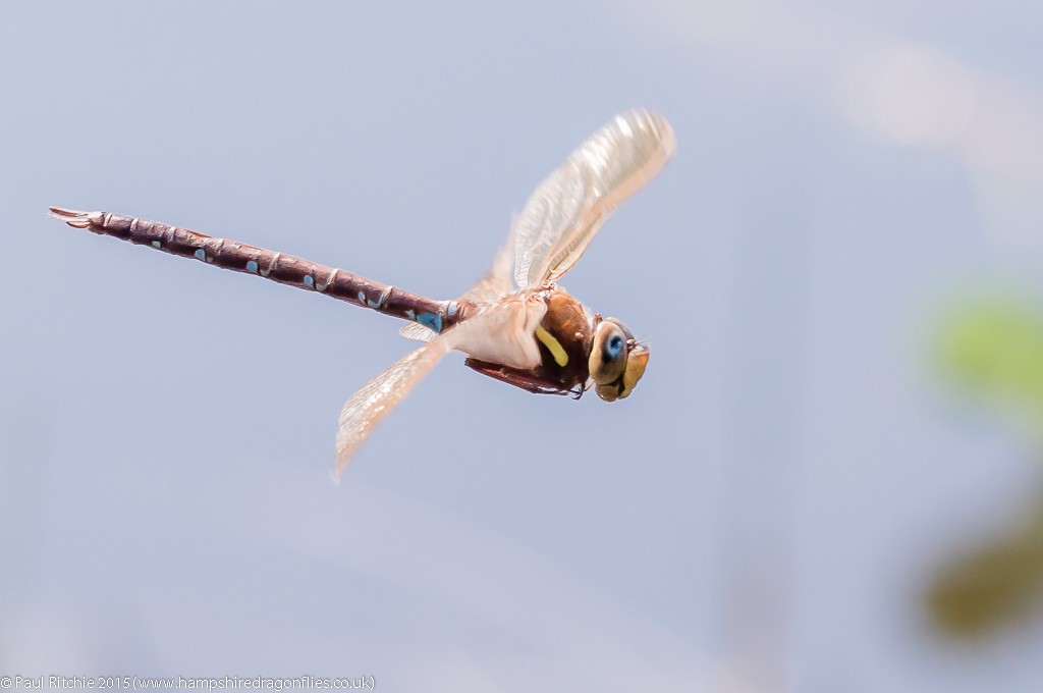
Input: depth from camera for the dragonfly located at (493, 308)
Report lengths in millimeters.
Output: Roughly 174 millimeters.
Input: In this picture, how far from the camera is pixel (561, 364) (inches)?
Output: Roughly 6.8 inches.
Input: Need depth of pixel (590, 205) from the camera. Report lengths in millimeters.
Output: Roughly 191 millimeters.
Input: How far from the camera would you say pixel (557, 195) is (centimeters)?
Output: Roughly 19.6 centimeters.
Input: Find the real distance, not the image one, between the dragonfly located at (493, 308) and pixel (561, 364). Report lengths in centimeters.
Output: Roughly 1.0 centimeters.
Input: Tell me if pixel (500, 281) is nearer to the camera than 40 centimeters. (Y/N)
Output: Y.
